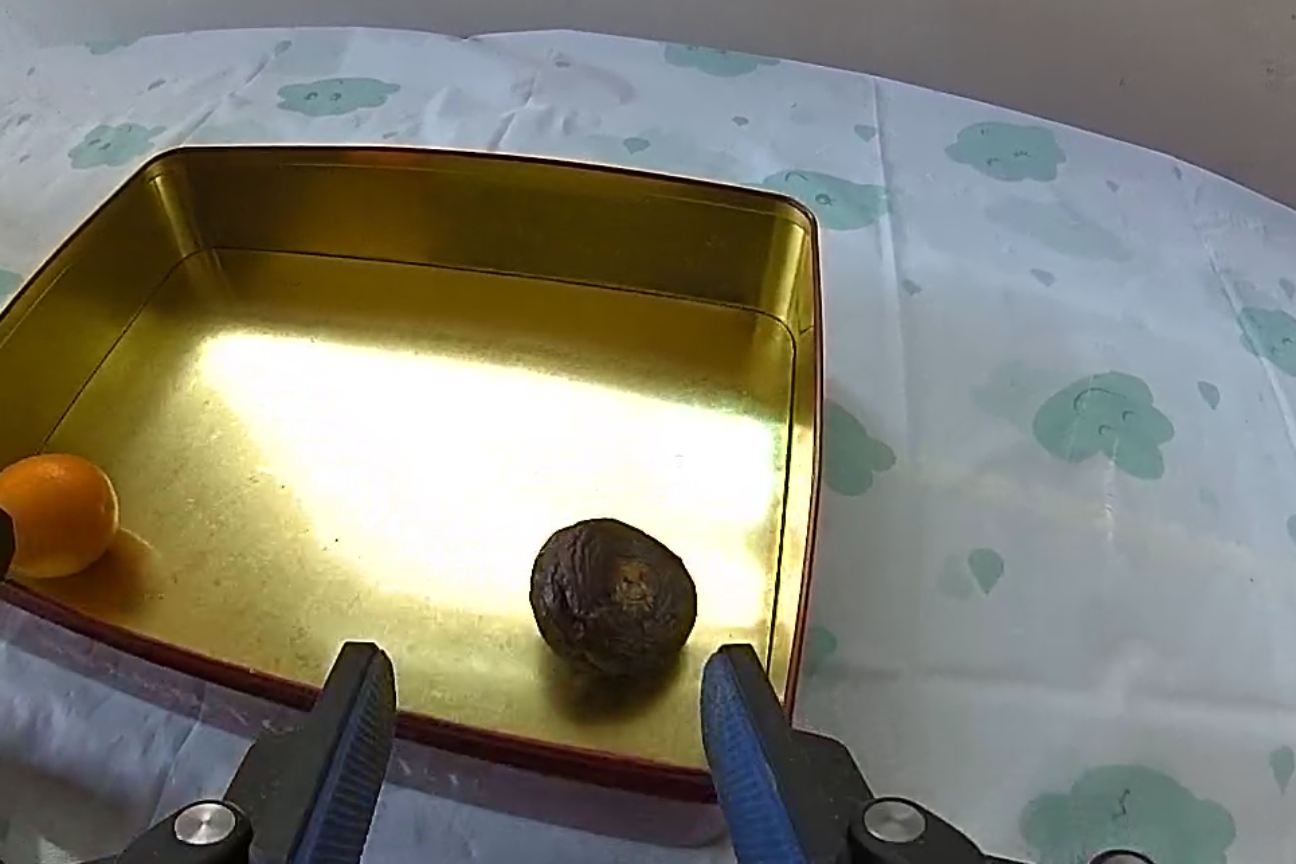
need width of the dark wrinkled fruit near 614,597 About 39 mm.
Which sits in front relative to the camera, the gold tin tray near 415,401 or the dark wrinkled fruit near 614,597? The dark wrinkled fruit is closer to the camera.
What distance is there between the dark wrinkled fruit near 614,597 and the orange near 54,509? Around 150 mm, point to point.
